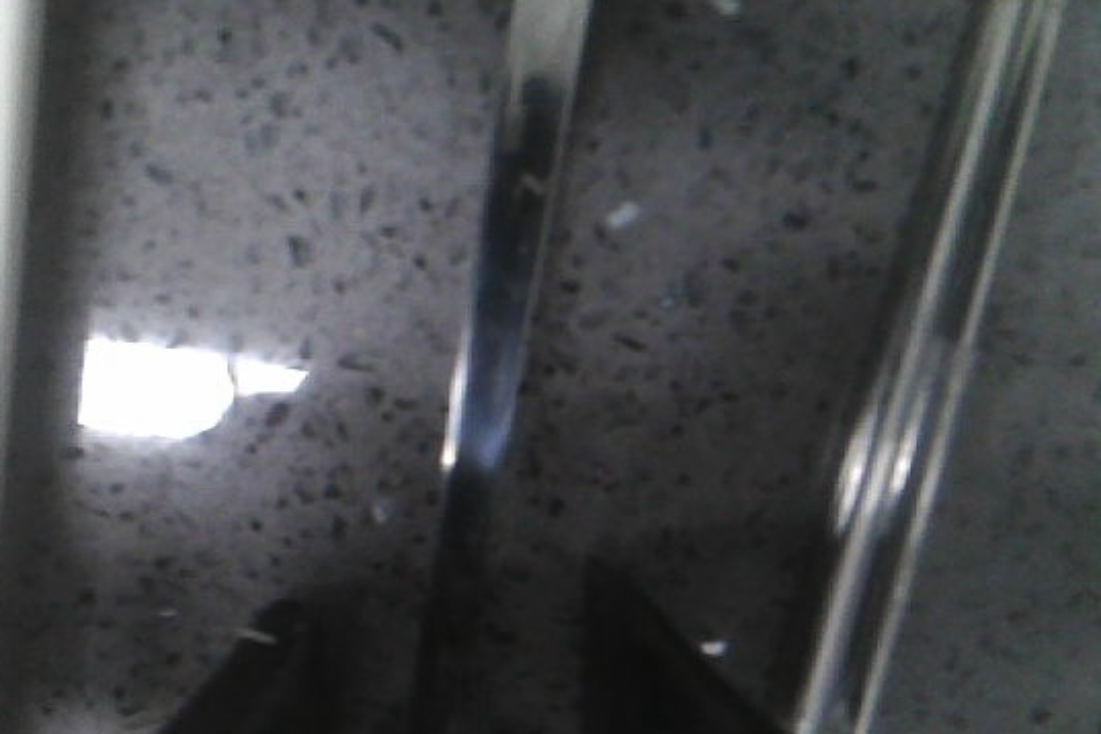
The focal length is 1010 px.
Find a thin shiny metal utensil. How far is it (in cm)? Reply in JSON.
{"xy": [899, 447], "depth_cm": 12.1}
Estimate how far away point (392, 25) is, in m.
0.110
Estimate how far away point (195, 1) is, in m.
0.108
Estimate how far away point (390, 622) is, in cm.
12.5
